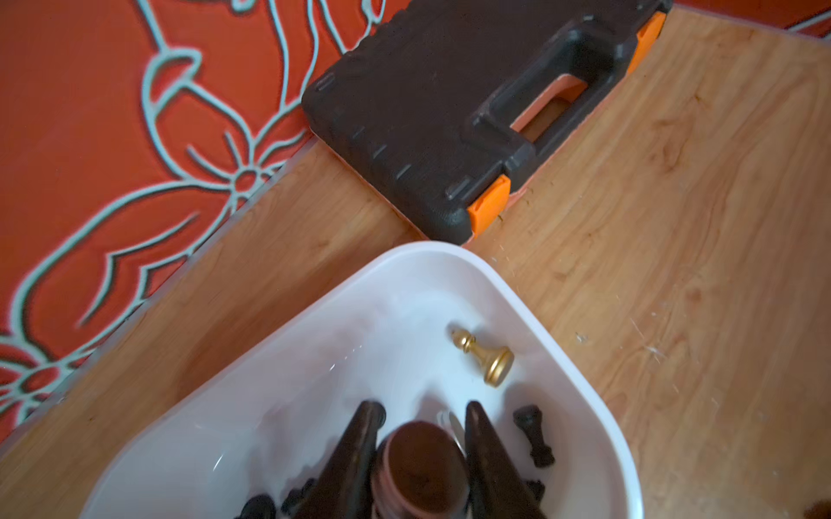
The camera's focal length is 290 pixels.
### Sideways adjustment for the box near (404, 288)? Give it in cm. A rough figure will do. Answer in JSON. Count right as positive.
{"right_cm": -1}

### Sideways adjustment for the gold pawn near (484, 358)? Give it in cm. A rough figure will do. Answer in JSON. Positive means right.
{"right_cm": 4}

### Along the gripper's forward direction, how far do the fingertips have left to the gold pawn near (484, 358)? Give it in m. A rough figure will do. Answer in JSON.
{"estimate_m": 0.07}

